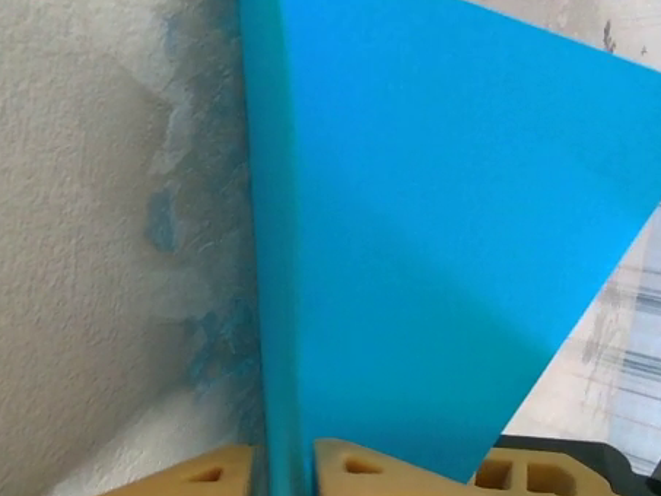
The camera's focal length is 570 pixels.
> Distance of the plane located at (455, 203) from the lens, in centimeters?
Estimated at 10.7 cm.
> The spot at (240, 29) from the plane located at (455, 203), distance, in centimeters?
Around 5.0 cm.
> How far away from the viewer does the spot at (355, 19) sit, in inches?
4.0 in from the camera.
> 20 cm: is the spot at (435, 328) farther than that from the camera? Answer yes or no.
no
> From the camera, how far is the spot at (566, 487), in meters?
Looks like 0.131 m.
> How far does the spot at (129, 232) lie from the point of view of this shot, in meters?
I'd estimate 0.091 m.
